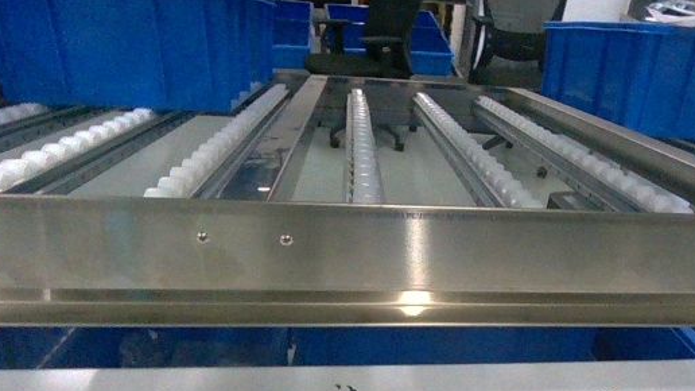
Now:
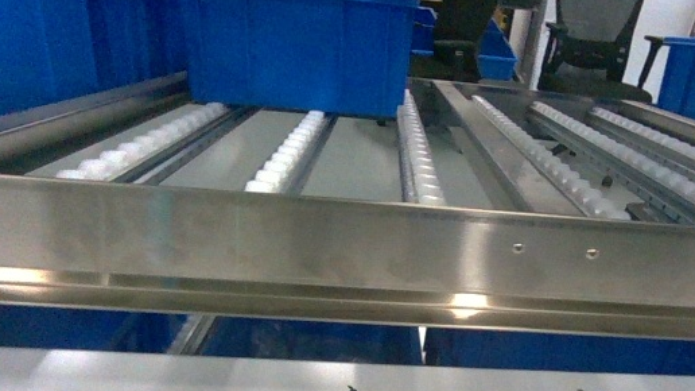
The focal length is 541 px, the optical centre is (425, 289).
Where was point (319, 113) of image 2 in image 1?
[145, 111]
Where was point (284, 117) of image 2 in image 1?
[108, 117]
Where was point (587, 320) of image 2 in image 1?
[304, 310]
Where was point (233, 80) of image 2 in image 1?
[47, 79]
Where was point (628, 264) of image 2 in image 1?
[328, 249]
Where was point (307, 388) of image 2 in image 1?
out of view
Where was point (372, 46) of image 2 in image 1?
[192, 38]
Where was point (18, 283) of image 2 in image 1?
out of view
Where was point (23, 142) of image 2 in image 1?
out of view
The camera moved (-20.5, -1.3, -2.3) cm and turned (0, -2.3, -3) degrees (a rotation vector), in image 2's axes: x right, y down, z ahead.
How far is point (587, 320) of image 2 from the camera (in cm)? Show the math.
Match in image 1: (304, 310)
Lens distortion: small
Without the rotation = (304, 310) rotated by (0, 2.3, 3) degrees = (326, 304)
Shift in x = 326 - 587 = -261 px
Pixels from centre = 326 - 425 = -99 px
Depth = (focal length · move right - pixels from centre · move ahead) / shift = (541 · (-20.5) - (-99) · (-2.3)) / (-261) = (-11090.5 - 227.7) / (-261) = -11318.2 / (-261) = 43.4 cm
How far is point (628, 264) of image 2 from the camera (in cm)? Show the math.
Match in image 1: (328, 249)
Lens distortion: small
Without the rotation = (328, 249) rotated by (0, 2.3, 3) degrees = (352, 245)
Shift in x = 352 - 628 = -276 px
Pixels from centre = 352 - 425 = -73 px
Depth = (focal length · move right - pixels from centre · move ahead) / shift = (541 · (-20.5) - (-73) · (-2.3)) / (-276) = (-11090.5 - 167.9) / (-276) = -11258.4 / (-276) = 40.8 cm
